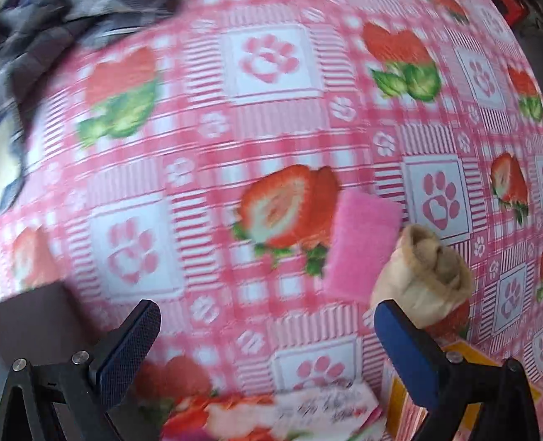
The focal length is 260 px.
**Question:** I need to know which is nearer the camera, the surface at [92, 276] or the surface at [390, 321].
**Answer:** The surface at [390, 321]

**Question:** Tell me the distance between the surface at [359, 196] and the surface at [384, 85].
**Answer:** 0.103 metres

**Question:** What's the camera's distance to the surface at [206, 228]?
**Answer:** 0.167 metres

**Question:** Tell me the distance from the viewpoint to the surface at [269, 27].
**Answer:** 0.166 metres

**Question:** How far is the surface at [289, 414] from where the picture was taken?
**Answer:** 0.134 metres

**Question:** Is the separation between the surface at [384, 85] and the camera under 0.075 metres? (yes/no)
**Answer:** No

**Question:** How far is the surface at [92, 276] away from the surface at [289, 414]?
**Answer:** 0.180 metres

